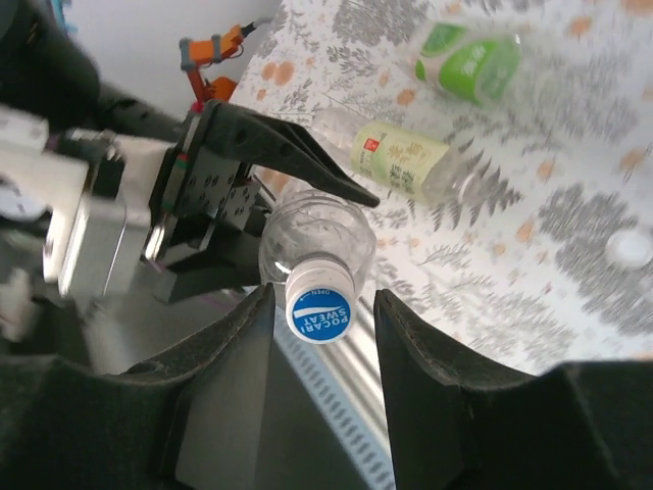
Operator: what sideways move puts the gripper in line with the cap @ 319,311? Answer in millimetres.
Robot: left 2
